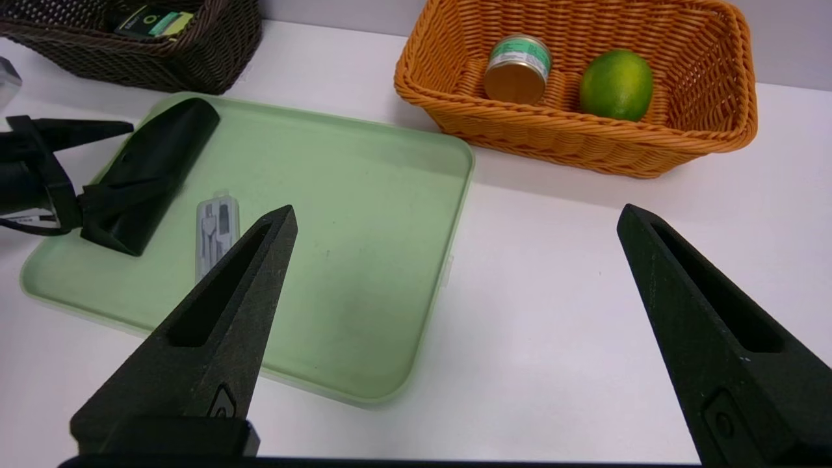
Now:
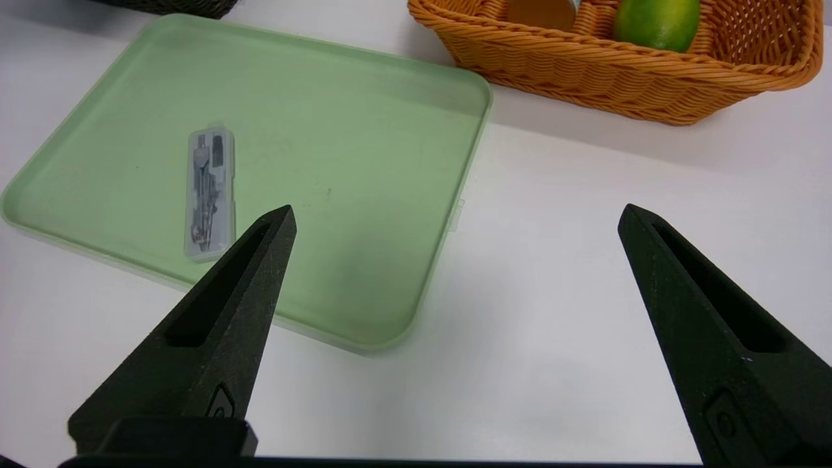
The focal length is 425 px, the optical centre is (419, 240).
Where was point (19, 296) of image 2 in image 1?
[37, 365]
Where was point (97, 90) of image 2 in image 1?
[111, 165]
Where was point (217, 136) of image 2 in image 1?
[223, 205]
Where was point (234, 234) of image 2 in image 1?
hidden
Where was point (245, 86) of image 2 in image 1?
[247, 157]
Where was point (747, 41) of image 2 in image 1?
[697, 104]
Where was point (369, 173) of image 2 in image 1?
[365, 235]
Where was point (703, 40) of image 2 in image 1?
[661, 101]
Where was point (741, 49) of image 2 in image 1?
[692, 110]
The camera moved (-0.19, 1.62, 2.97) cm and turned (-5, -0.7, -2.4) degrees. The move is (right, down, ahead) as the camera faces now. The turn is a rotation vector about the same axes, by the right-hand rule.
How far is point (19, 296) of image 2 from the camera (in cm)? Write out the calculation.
In image 1: (37, 365)
Lens distortion: small
Without the rotation = (37, 365) rotated by (5, 0.7, 2.4) degrees = (50, 309)
Parallax in x = 50 - 19 = 31 px
Pixels from centre = 50 - 419 = -369 px
Depth = (focal length * move right - pixels from centre * move ahead) / parallax = (425 * (-0.19) - (-369) * 2.97) / 31 = (-80.75 - (-1095.93)) / 31 = 1015.18 / 31 = 32.7 cm
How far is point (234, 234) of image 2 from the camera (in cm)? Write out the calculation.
In image 1: hidden, so can't triangulate
Estimated depth ~ 34.4 cm
